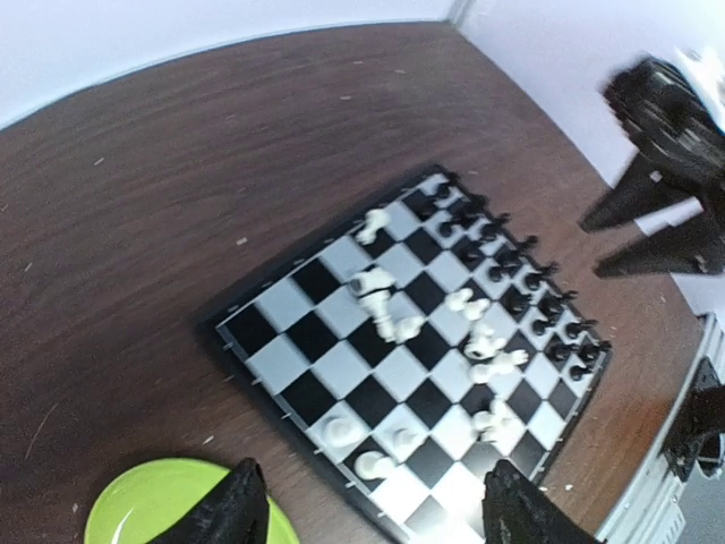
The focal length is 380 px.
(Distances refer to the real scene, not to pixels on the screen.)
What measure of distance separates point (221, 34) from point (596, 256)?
56.5 cm

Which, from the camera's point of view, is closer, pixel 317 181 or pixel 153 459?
pixel 153 459

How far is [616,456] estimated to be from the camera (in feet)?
1.034

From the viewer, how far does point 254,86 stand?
0.384 metres

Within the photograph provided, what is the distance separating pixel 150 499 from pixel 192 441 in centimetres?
5.3

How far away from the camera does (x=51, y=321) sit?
22.8 centimetres

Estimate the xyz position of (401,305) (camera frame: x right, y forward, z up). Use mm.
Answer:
(23, 300, -18)

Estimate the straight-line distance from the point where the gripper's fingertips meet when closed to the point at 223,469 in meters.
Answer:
0.170

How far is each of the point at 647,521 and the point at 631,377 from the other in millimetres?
171

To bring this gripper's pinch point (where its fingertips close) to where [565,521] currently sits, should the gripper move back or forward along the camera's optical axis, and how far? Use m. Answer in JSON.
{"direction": "back", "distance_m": 0.033}

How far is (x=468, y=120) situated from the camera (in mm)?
458

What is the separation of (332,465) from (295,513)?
1.86 inches

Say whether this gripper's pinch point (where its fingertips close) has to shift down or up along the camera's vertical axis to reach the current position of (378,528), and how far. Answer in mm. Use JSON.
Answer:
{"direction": "down", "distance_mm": 118}

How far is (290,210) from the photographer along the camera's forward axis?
12.90 inches

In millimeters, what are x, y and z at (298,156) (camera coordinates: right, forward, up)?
(-73, 356, 123)

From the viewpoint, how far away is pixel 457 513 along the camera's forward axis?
242mm

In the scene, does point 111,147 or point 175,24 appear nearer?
point 111,147

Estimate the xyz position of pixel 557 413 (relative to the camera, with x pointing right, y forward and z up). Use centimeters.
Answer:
(16.4, 29.9, -11.6)

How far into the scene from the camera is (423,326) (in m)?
0.297

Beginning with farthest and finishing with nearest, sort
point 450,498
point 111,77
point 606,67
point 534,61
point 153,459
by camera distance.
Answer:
1. point 534,61
2. point 606,67
3. point 111,77
4. point 450,498
5. point 153,459

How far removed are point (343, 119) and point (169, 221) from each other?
21.6 centimetres

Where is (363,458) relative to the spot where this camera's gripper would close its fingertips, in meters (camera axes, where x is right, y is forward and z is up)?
(-0.008, 0.146, -0.065)

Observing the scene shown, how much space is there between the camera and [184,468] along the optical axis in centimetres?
20.8

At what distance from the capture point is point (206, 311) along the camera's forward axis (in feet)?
0.892

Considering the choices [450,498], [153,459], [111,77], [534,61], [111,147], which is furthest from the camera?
[534,61]

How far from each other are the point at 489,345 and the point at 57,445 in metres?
0.345

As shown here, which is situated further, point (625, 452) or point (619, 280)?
point (619, 280)
